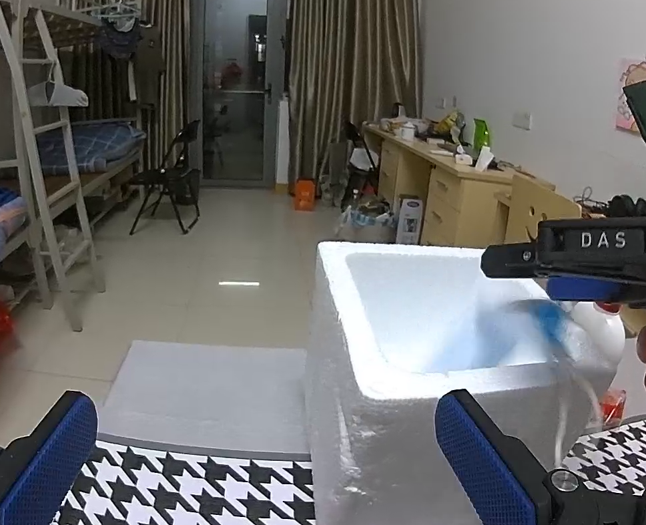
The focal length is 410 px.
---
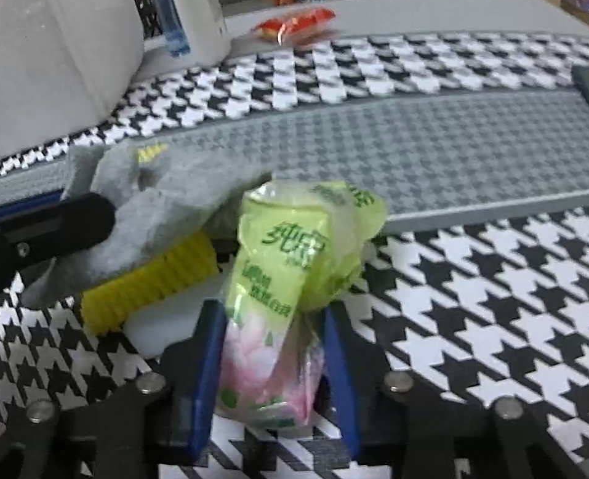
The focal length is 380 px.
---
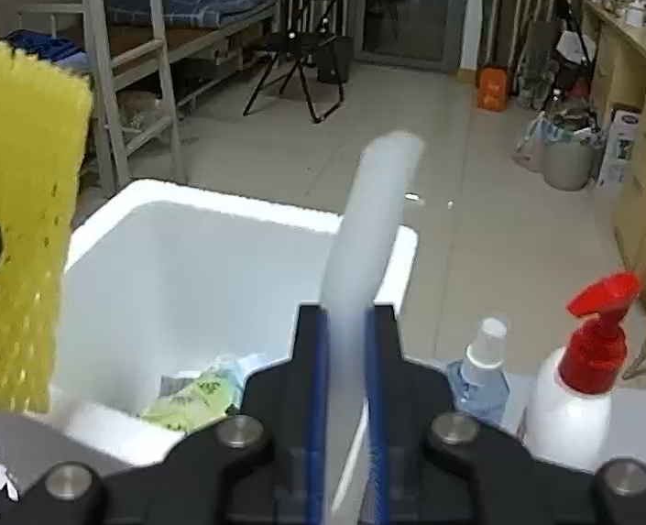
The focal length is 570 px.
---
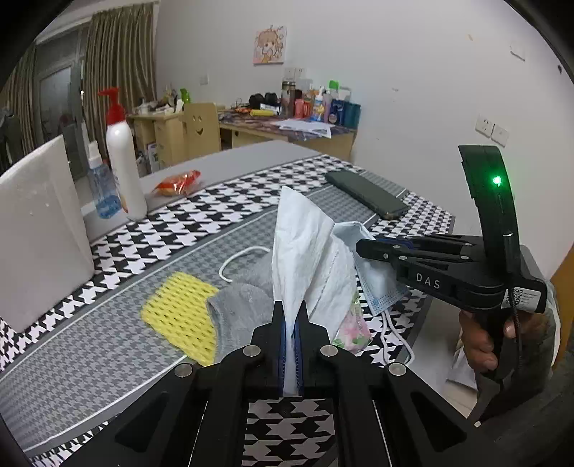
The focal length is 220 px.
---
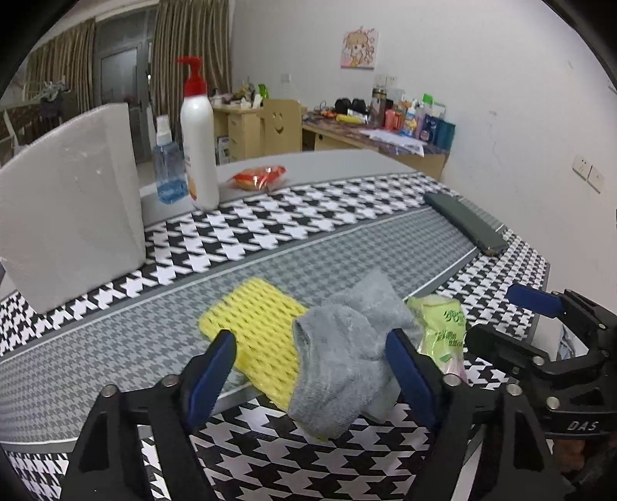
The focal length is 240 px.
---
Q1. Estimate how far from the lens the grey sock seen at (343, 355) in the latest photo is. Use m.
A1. 0.13 m

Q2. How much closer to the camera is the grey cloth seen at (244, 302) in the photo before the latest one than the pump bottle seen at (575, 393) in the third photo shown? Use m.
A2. 0.07 m

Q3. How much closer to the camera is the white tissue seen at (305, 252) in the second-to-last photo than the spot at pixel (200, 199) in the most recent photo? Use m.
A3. 0.14 m

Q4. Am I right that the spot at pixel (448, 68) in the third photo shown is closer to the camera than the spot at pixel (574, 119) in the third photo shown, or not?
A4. no

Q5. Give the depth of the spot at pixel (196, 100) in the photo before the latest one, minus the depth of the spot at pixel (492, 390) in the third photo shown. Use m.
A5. 1.52 m

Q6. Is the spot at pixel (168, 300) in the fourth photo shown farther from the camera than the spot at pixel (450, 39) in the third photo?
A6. no

